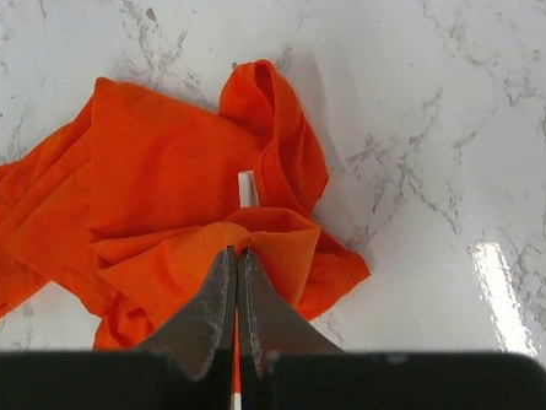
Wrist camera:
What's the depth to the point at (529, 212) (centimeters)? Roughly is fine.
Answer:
Looks like 30 cm.
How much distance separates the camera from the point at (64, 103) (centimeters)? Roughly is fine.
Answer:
The point at (64, 103) sits about 42 cm away.
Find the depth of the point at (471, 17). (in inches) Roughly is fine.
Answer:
I'd say 12 in.
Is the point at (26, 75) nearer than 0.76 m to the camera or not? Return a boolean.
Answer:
true
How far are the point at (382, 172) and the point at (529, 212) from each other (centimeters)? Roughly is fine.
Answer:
About 9 cm, straight-line.
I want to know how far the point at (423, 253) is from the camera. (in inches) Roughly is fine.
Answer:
About 12 in.
